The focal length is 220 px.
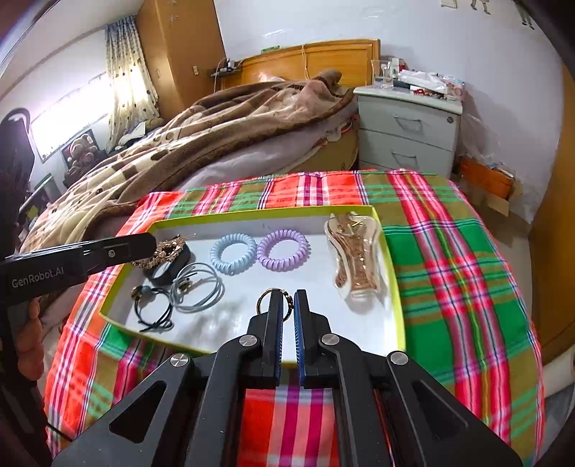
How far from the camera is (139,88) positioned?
1557mm

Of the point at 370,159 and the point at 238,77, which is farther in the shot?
the point at 238,77

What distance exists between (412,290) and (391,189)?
0.16 m

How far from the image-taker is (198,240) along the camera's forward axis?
264 mm

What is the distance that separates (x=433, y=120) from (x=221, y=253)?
2.459 feet

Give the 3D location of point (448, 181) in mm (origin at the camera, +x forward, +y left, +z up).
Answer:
(278, -263, 97)

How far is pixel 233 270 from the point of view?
8.61 inches

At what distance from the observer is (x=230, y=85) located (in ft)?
5.05

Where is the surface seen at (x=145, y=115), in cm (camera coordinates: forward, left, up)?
(179.4, 155.5, 140.1)

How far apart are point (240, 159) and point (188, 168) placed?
0.13m

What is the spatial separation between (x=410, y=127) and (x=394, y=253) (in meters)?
0.65

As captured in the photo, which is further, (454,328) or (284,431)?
(454,328)

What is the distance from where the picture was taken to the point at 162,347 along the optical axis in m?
0.17

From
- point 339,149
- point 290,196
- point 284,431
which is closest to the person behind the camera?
point 284,431

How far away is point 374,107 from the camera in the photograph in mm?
643

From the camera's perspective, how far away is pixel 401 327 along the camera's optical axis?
0.12 m

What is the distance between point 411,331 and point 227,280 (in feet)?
0.57

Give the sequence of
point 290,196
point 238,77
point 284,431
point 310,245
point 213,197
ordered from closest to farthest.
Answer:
point 284,431
point 310,245
point 290,196
point 213,197
point 238,77

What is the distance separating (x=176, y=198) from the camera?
35.6 cm

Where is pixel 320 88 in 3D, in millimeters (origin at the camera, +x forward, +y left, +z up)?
(686, -132, 580)

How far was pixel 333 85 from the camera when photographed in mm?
738

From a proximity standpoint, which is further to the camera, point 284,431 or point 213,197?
point 213,197

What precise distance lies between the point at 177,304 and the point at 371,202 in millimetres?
255
